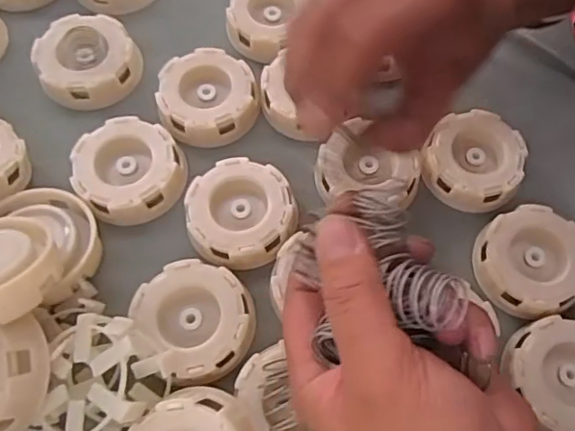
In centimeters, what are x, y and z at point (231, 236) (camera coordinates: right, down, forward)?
(-3.0, 1.1, 31.1)

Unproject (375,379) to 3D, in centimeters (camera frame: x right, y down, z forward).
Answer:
(2.9, 5.5, 18.4)

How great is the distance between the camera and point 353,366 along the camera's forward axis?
0.616ft

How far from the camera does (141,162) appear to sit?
341 mm

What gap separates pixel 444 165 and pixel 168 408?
0.20 meters

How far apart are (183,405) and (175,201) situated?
0.12 metres

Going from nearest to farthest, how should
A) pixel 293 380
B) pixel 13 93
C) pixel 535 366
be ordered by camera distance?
pixel 293 380 < pixel 535 366 < pixel 13 93

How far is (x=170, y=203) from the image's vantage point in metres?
0.34

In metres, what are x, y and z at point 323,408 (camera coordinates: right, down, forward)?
(0.014, 0.072, 0.207)

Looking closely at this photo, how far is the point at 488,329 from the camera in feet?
0.69

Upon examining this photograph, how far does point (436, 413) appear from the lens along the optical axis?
18.5 centimetres

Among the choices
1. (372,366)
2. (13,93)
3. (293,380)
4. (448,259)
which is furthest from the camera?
(13,93)

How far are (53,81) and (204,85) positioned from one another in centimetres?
9.0

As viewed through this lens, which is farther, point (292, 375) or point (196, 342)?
point (196, 342)

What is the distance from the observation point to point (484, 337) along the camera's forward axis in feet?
0.69

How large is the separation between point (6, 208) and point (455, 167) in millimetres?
253

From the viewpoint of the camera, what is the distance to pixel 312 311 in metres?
0.23

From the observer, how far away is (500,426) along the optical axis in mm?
198

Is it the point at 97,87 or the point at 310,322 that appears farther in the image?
the point at 97,87

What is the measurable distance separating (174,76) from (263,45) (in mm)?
61

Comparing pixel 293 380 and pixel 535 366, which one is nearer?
pixel 293 380

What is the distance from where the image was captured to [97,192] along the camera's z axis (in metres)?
0.32

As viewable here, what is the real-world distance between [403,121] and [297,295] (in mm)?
90
